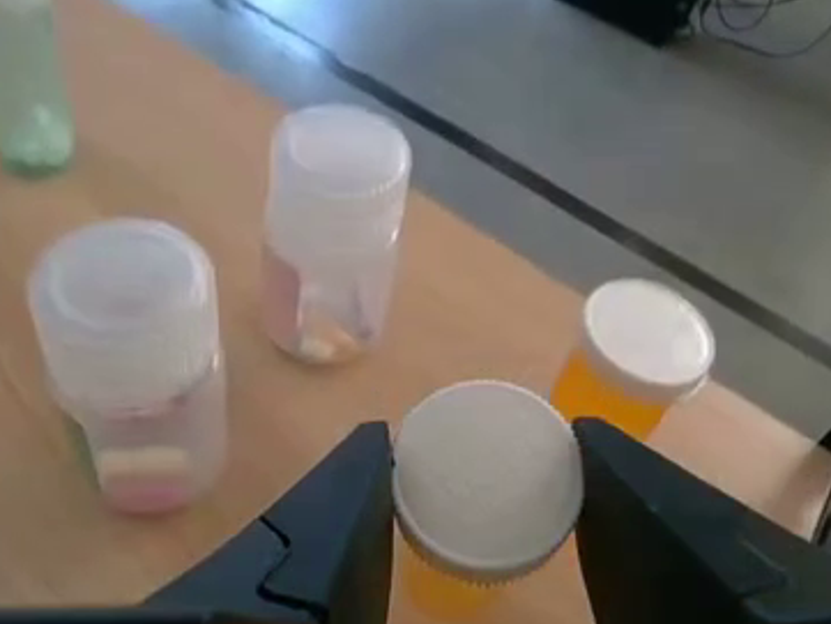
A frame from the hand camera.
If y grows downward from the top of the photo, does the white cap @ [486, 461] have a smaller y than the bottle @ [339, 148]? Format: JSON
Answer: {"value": "no"}
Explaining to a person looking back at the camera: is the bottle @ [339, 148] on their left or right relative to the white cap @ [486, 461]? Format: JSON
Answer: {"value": "right"}
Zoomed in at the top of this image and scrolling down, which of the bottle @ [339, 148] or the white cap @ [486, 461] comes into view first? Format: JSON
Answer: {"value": "the bottle"}
